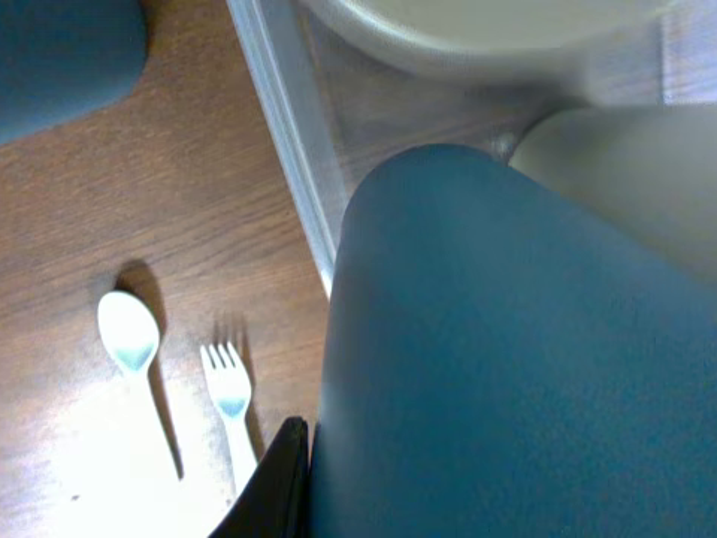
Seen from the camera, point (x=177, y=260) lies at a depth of 265 millimeters.
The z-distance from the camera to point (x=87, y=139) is 237 millimeters.
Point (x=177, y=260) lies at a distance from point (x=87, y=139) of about 77 millimeters.
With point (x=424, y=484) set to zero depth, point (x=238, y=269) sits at 204 millimeters.
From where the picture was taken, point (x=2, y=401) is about 298 millimeters away.
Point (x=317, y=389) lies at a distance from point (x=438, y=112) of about 175 millimeters.
